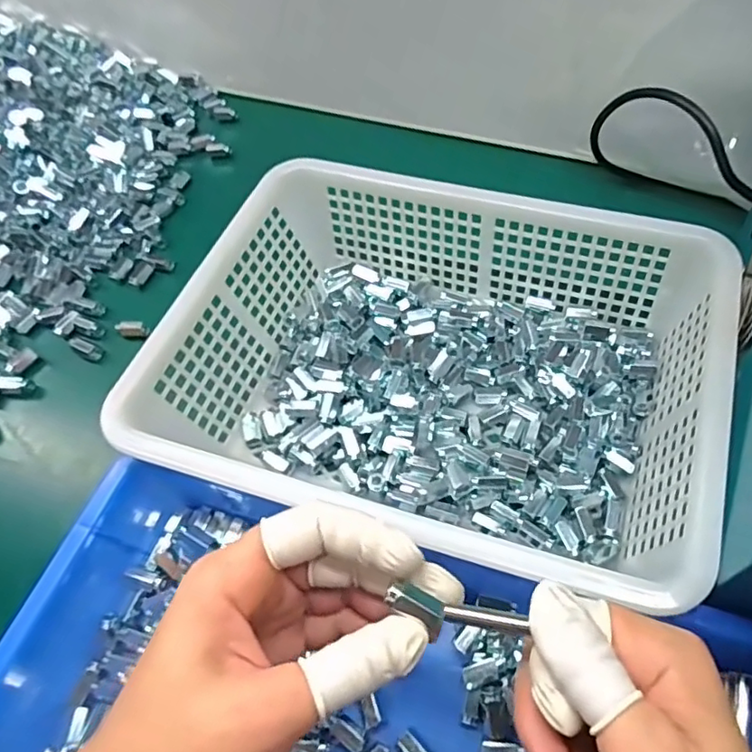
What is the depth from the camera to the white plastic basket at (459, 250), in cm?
35.9
